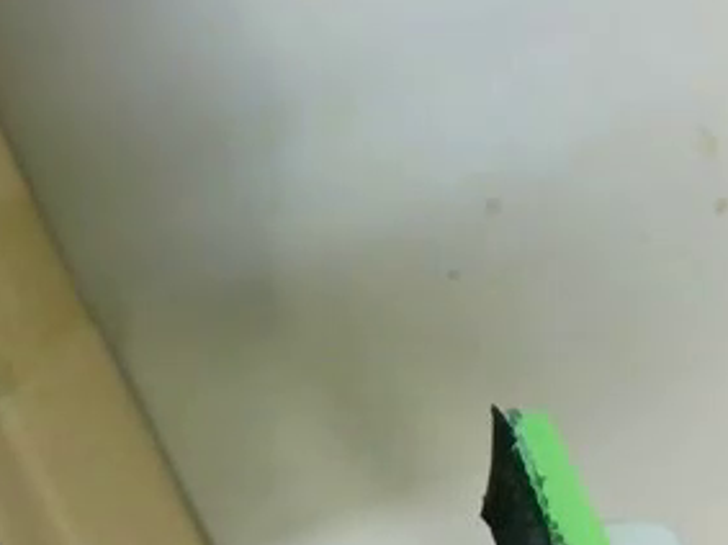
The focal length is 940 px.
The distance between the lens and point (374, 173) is 23.3 cm.
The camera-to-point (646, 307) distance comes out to 23.3 cm.
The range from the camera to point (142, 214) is 23.9 cm.
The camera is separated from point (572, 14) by 22.5 cm.
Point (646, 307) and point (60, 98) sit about 16.2 cm from each other.
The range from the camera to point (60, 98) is 23.6 cm.
